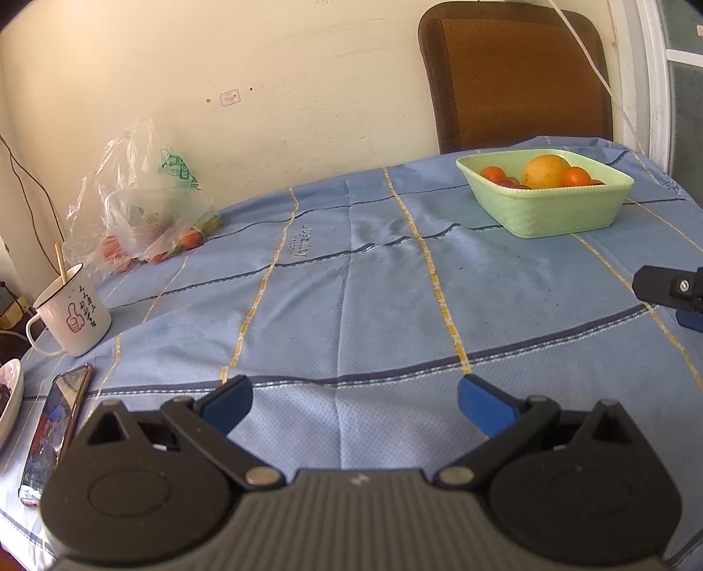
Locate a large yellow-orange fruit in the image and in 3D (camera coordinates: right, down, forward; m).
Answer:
(546, 170), at (0.194, -0.136, 0.280)

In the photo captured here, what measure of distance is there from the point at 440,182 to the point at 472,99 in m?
0.157

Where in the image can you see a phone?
(55, 426)

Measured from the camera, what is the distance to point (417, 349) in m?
0.201

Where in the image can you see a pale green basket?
[554,215]

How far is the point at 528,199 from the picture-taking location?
0.791ft

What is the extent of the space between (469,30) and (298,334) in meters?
0.500

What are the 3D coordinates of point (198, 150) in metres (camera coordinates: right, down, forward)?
(-0.282, -0.264, 0.479)

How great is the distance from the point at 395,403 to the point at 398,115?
1.533 ft

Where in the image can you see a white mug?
[73,316]

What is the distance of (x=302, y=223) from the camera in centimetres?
42.4

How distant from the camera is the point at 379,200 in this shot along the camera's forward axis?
45.0 cm

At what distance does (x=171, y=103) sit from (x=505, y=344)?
1.976 feet

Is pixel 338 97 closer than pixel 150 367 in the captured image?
No

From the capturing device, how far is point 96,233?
1.420 ft

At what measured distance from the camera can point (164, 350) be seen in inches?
9.91

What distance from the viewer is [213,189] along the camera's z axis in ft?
1.725

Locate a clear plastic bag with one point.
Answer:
[145,207]

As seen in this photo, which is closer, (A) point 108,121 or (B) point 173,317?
(B) point 173,317

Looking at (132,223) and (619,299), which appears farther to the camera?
(132,223)

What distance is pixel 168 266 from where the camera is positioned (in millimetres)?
424

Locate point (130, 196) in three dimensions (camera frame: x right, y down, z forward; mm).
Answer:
(-348, -161, 390)
